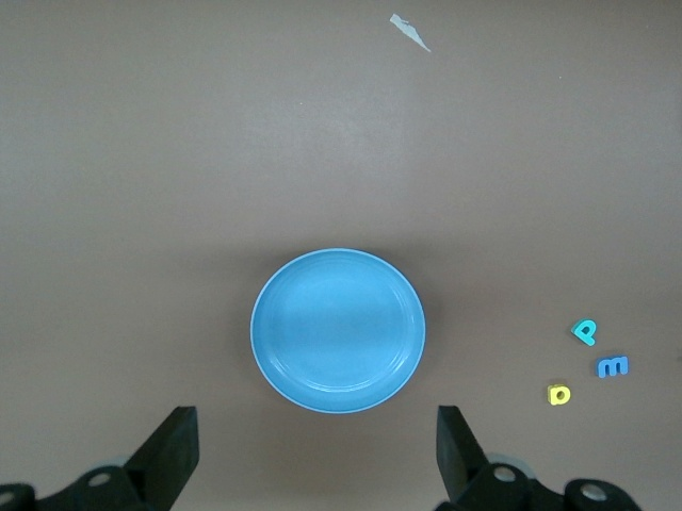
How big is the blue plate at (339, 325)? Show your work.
True span ≈ 19.7 cm
Edge pixels: (250, 330), (424, 330)
Span in pixels = 424 - 250 = 174 px
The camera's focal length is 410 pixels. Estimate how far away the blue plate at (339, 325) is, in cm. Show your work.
Depth = focal length × true span / span in pixels = 410 × 19.7 / 174 = 46.4 cm
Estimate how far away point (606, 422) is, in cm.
52.3
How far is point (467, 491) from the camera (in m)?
0.101
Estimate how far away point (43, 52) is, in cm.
42.6
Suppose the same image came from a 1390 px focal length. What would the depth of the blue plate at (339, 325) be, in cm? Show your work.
Depth = focal length × true span / span in pixels = 1390 × 19.7 / 174 = 157.4 cm
